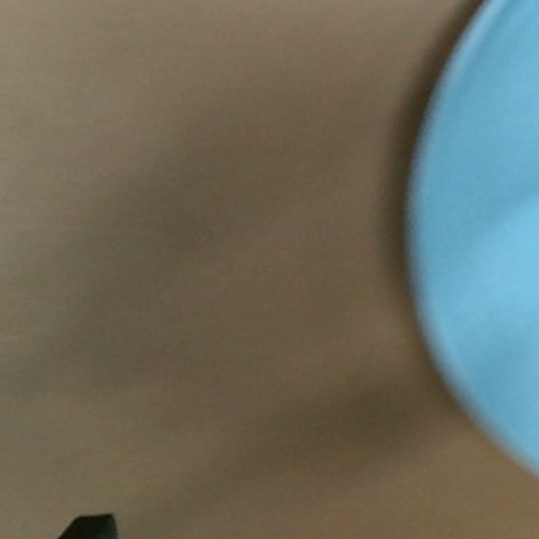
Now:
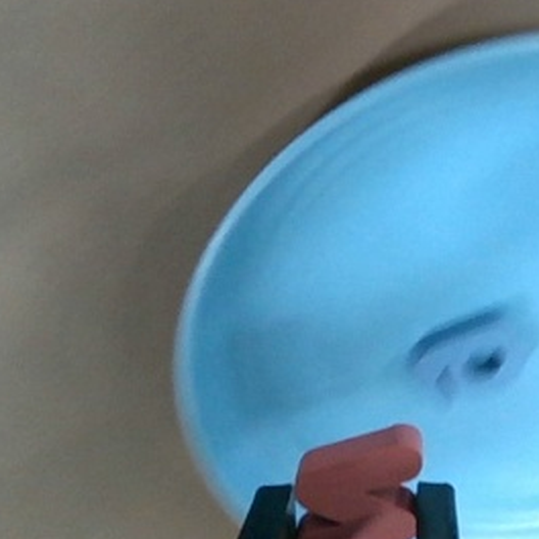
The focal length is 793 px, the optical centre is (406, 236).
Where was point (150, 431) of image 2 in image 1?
[333, 284]
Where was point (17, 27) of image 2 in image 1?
out of view
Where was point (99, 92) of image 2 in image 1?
out of view
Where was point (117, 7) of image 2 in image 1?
out of view
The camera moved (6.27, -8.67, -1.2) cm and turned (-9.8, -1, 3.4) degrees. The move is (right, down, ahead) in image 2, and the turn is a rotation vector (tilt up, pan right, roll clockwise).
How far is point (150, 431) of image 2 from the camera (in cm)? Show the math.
Match in image 1: (333, 284)
Lens distortion: small
Corrected for the turn = (333, 284) rotated by (9.8, 1, -3.4) degrees = (346, 152)
Shift in y = 152 - 431 = -279 px
Pixels from centre = 152 - 236 = -84 px
Depth = (focal length * move down - pixels from centre * move ahead) / shift = (793 * (-8.67) - (-84) * (-1.2)) / (-279) = (-6875.31 - 100.8) / (-279) = -6976.11 / (-279) = 25.0 cm
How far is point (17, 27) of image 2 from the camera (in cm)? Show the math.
Match in image 1: out of view, so can't triangulate
Depth by eye ≈ 18.5 cm
